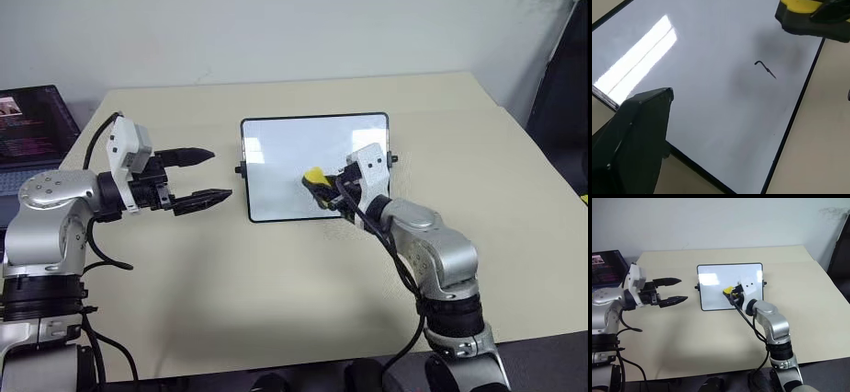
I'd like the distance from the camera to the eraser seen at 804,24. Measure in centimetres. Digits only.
20.0
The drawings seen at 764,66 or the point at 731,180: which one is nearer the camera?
point at 731,180
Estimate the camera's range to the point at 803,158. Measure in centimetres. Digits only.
26.4
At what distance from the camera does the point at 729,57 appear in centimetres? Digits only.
28.3
